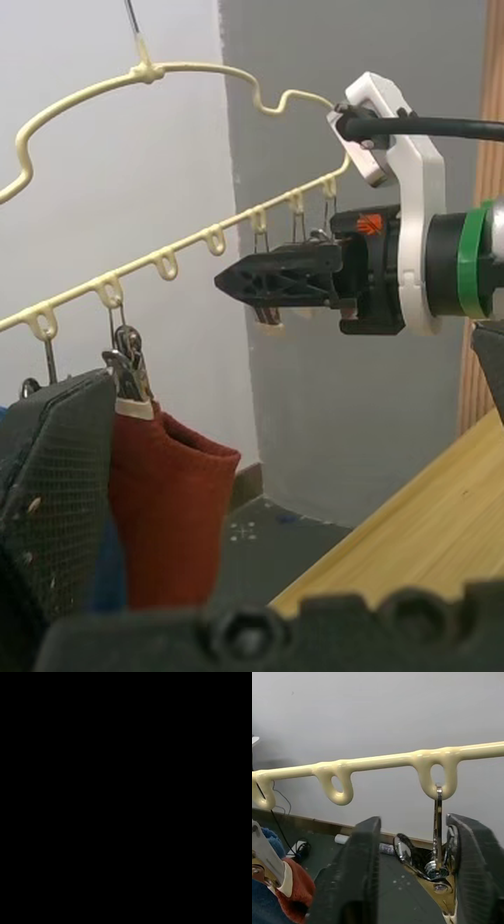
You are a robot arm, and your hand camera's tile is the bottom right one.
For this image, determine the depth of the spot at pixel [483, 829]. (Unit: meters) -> 0.081 meters
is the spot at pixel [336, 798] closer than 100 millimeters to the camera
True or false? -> false
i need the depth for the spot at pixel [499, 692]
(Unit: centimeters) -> 66.0 centimeters
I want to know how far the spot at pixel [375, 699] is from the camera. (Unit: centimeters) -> 80.9 centimeters
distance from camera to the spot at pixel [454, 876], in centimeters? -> 9.7 centimeters
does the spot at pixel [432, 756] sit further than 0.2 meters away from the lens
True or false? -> false
